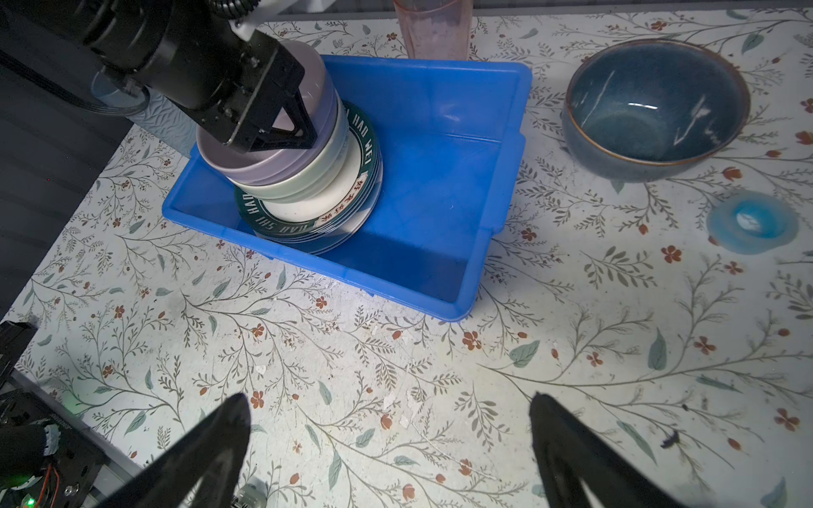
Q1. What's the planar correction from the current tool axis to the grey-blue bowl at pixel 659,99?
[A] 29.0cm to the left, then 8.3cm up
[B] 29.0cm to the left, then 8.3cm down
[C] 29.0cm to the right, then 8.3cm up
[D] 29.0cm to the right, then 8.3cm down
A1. [C] 29.0cm to the right, then 8.3cm up

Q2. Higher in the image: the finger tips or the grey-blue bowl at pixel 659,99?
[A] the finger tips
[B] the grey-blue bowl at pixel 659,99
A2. [B] the grey-blue bowl at pixel 659,99

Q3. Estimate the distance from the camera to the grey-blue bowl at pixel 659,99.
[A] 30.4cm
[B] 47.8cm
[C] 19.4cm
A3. [A] 30.4cm

